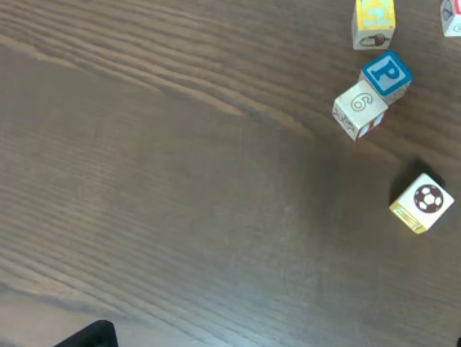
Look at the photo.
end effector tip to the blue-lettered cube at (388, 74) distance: 27.6 centimeters
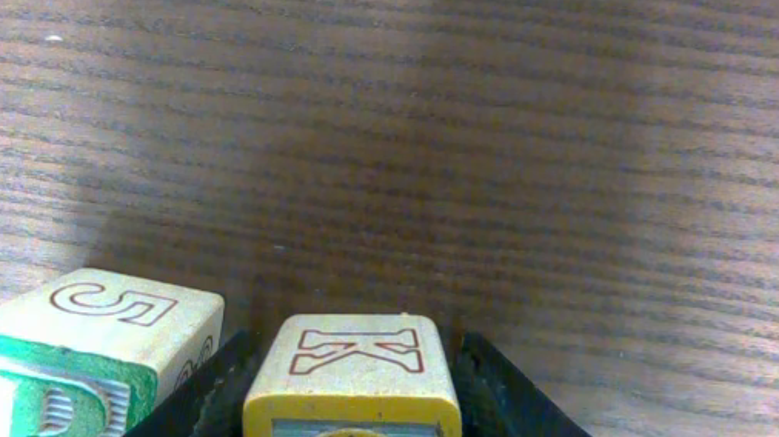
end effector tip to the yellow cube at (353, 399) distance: 2.8 centimeters
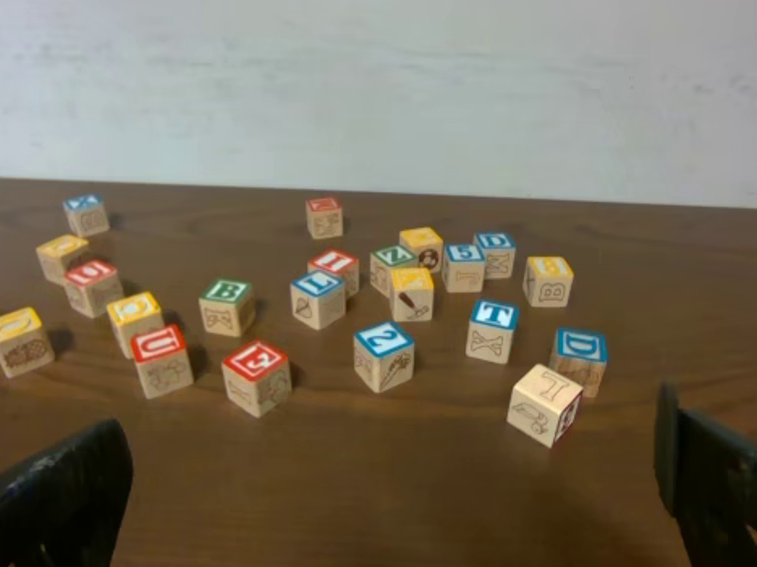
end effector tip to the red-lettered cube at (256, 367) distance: 23.3 centimeters
